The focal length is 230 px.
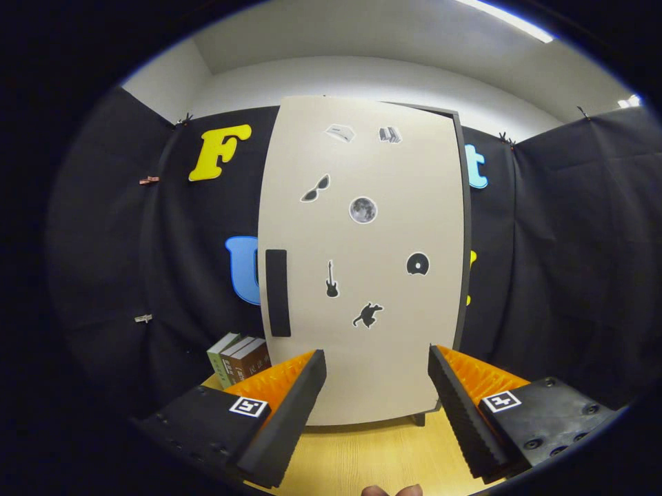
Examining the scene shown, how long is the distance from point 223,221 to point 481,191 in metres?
1.050

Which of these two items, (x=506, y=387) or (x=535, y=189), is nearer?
(x=506, y=387)

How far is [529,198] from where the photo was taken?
706mm

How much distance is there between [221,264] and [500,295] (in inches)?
46.67

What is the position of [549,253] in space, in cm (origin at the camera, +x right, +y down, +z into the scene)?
(87.9, 1.2, 59.9)

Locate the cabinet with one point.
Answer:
(362, 261)

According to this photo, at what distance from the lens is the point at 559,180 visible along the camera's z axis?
50.9 cm

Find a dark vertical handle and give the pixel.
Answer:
[277, 293]

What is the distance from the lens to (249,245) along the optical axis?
768mm

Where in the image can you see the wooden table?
[341,461]

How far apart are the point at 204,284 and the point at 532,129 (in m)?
1.940

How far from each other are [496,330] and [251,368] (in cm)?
104.2

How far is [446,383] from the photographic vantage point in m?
0.087

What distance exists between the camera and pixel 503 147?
2.539ft

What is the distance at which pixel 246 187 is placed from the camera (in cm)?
77.5

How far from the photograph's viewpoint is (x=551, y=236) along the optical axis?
0.592 metres

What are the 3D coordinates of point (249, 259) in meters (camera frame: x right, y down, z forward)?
(-0.289, 0.043, 0.766)

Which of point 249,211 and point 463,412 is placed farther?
point 249,211

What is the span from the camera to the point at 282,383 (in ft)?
0.326

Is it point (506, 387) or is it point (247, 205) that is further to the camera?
point (247, 205)
